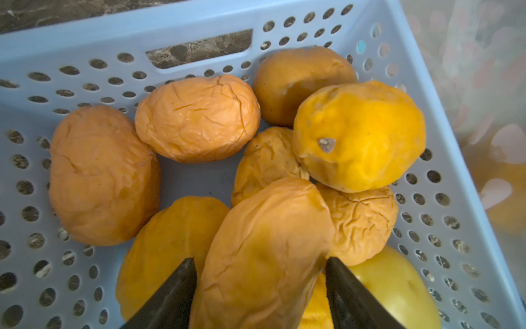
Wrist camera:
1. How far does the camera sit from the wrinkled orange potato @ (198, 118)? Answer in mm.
Looks like 116 mm.
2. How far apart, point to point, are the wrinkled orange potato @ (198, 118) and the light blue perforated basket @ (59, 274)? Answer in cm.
I'd say 11.7 cm.
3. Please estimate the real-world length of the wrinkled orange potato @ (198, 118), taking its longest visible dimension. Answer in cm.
I make the wrinkled orange potato @ (198, 118) about 8.3 cm.
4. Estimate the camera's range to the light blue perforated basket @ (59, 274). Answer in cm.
I'd estimate 10.6 cm.
